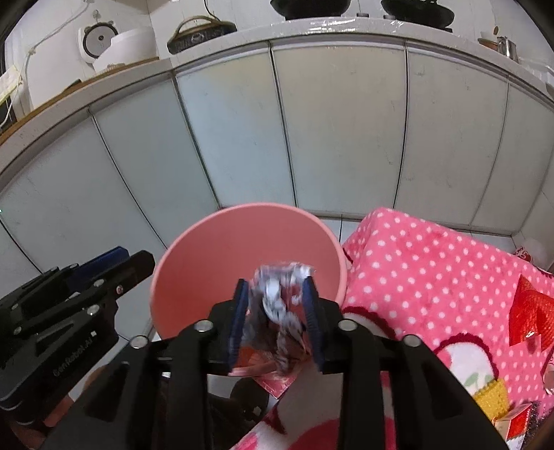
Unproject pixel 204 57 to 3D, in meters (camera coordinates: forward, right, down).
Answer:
(0.546, -0.238, -0.557)

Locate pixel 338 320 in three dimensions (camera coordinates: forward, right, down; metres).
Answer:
(0.083, 0.026, 0.039)

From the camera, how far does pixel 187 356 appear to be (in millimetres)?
59

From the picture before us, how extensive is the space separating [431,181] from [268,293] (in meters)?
0.787

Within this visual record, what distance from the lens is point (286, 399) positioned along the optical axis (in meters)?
0.129

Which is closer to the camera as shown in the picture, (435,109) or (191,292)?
(191,292)

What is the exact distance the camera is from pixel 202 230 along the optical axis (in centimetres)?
29.8

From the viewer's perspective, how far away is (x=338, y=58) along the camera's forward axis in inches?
18.52

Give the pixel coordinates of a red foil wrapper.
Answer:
(532, 310)

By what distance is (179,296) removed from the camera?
0.259m

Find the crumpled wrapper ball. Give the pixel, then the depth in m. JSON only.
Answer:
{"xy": [278, 310], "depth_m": 0.110}

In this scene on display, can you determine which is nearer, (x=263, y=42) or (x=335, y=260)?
(x=335, y=260)

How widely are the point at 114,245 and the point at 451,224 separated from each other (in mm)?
1222

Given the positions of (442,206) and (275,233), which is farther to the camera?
(442,206)

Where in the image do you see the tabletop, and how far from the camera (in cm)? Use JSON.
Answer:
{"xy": [435, 264], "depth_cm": 18.7}

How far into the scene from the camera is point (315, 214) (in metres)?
0.912

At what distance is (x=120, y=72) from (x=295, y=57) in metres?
0.510

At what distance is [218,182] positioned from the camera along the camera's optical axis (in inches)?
36.82

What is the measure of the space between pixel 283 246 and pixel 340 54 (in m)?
0.551

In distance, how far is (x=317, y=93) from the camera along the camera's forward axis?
0.567 metres
